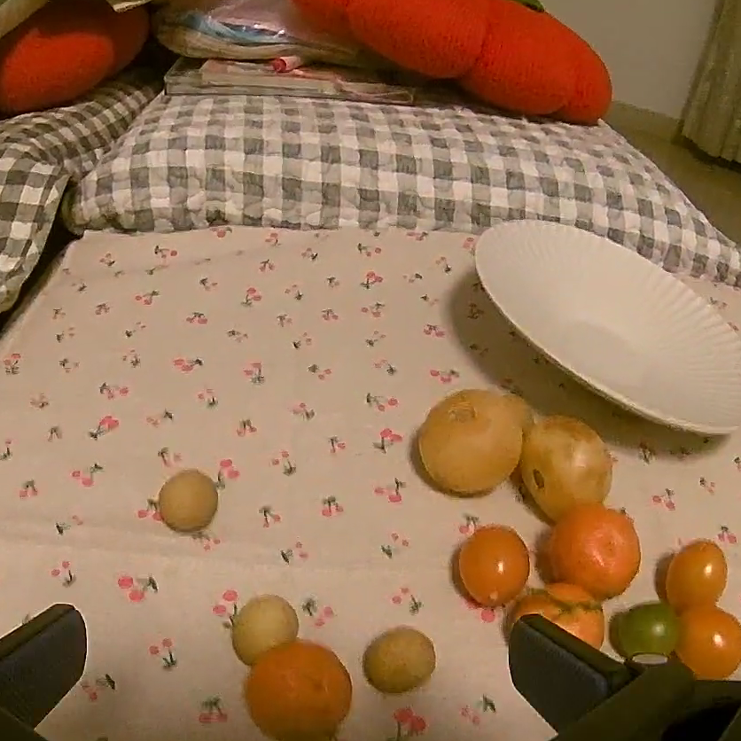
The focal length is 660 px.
[INFO] the orange round fruit at [300, 683] - width (centimeters): 3.8
[INFO] spatial distance the small green lime at [650, 627] to the plate at [610, 315] (centimeters): 26.2
